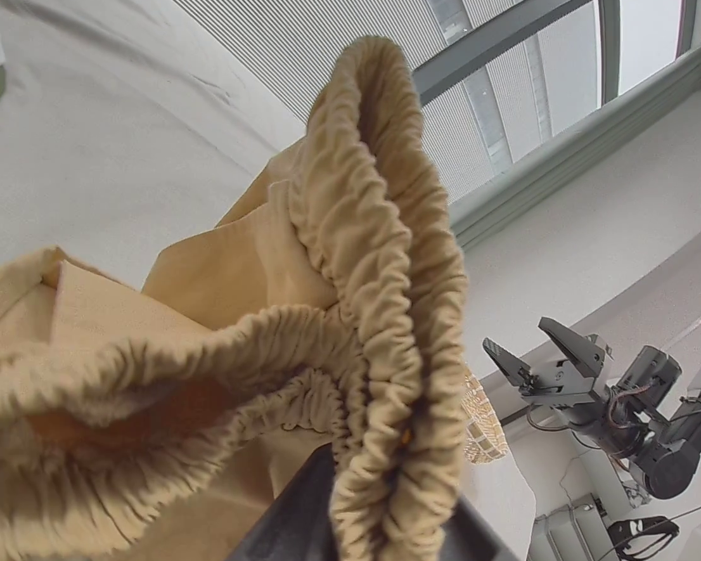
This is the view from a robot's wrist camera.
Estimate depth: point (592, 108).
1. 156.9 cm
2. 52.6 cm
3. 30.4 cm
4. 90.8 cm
1
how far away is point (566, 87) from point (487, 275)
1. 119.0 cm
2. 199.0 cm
1
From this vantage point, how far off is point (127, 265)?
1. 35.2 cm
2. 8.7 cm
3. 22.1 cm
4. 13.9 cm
3
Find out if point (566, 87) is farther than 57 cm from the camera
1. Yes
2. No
1
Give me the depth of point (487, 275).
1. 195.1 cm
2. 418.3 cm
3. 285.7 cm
1
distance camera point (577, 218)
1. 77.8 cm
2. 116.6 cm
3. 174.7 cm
3
